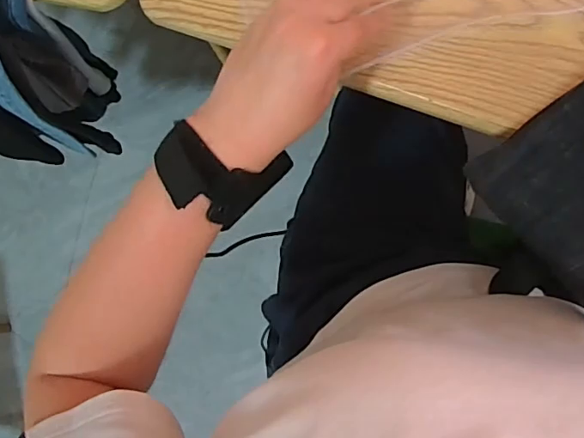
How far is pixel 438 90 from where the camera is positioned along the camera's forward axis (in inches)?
13.57

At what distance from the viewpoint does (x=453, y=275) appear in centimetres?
43.4

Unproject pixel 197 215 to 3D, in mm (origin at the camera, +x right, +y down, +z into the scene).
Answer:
(-56, -1, 306)

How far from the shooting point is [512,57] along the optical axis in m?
0.333

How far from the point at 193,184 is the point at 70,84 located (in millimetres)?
391

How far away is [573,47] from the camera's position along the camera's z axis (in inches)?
12.63

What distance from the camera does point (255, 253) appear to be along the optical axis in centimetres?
114.6

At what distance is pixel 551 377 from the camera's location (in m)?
0.220

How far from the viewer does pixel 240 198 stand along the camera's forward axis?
32.2cm

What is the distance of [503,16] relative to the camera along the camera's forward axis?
33.5cm

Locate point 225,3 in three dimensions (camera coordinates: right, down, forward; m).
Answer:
(-0.062, -0.164, 0.394)

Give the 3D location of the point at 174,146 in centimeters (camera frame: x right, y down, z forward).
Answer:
(-7.0, -3.9, 30.2)

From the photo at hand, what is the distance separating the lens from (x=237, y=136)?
29.9 centimetres
